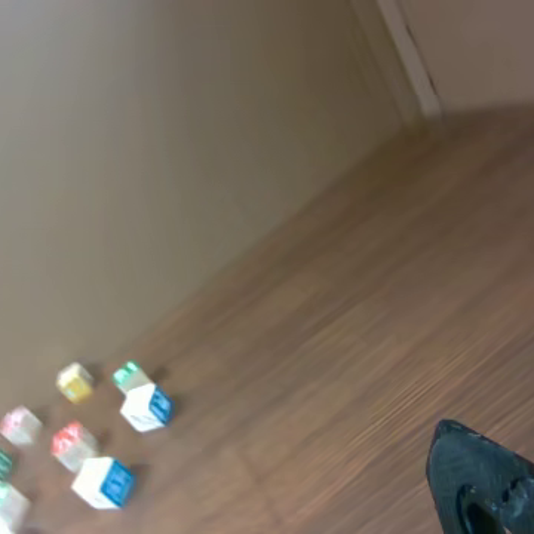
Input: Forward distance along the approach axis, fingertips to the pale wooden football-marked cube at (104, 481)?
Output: Around 21.3 centimeters forward.
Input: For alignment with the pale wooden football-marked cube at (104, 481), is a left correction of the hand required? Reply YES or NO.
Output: YES
